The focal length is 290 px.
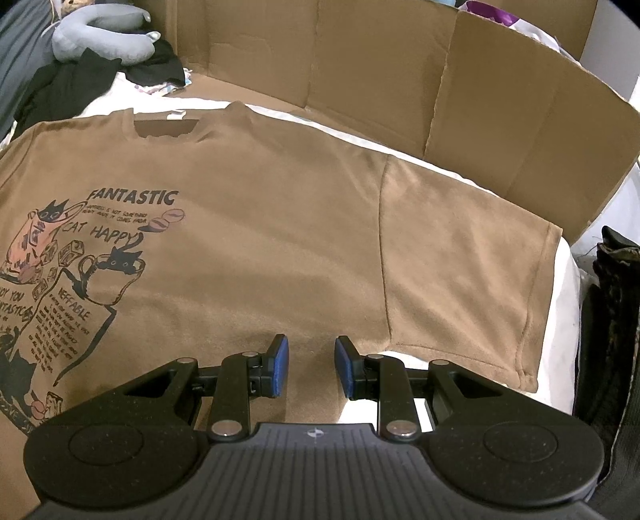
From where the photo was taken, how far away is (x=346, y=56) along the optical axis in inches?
12.97

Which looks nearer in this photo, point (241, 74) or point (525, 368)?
point (525, 368)

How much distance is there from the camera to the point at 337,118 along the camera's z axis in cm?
40.6

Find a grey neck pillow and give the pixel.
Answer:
(100, 36)

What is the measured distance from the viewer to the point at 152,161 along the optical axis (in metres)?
0.28

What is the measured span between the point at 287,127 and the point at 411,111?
162 mm

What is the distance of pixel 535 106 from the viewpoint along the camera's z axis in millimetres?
204

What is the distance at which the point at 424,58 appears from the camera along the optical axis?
0.27 m

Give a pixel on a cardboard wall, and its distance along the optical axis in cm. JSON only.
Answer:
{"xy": [360, 67], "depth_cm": 32.9}

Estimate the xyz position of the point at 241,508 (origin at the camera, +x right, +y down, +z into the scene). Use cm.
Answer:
(-1.2, 3.7, 3.6)

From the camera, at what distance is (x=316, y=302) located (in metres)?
0.20

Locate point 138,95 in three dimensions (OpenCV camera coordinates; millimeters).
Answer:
(-321, -324, 381)

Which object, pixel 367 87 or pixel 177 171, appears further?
pixel 367 87

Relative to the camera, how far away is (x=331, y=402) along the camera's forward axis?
0.545ft

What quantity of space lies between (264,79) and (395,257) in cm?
43.0

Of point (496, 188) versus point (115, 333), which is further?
point (496, 188)

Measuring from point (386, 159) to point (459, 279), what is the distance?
6.40 inches

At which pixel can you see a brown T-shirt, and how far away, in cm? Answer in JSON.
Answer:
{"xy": [260, 223], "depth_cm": 23.9}

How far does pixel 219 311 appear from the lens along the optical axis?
0.19 metres

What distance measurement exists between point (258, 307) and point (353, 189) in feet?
0.50
